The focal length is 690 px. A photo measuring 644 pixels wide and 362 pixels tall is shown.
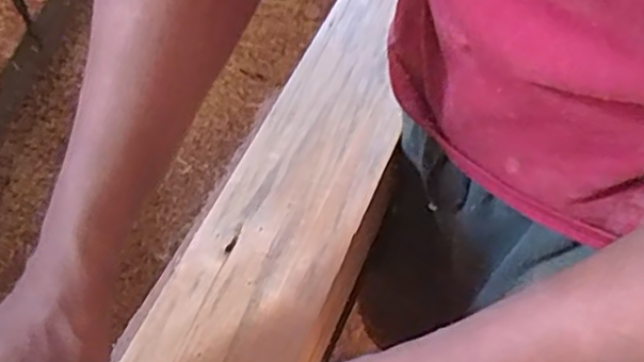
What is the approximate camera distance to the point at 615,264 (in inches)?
12.75

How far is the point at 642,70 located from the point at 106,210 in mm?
225

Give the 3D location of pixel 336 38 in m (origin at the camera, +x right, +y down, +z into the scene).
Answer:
(0.010, -0.124, 0.642)

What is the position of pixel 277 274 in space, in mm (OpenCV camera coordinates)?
(-31, 65, 477)

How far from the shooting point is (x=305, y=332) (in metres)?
0.448

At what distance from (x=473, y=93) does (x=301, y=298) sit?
16.9cm

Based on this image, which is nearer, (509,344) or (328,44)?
(509,344)

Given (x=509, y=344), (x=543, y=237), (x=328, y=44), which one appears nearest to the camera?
(x=509, y=344)

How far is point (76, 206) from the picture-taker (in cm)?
30.8

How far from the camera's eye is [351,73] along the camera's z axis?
2.007 ft

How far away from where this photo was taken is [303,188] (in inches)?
20.77

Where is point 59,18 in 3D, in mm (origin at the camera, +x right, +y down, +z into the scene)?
(-327, -201, 852)

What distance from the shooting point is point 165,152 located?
33.3cm

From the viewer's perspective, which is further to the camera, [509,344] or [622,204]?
[622,204]

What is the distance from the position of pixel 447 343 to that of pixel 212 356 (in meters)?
0.157

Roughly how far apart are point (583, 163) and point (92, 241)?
0.249 meters

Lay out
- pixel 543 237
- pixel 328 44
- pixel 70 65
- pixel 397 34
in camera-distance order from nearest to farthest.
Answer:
pixel 543 237
pixel 397 34
pixel 328 44
pixel 70 65

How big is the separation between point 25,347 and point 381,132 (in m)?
0.348

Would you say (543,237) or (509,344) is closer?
(509,344)

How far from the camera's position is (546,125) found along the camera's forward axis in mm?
376

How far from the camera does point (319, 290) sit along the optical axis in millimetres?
467

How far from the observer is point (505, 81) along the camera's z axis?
36.6 cm
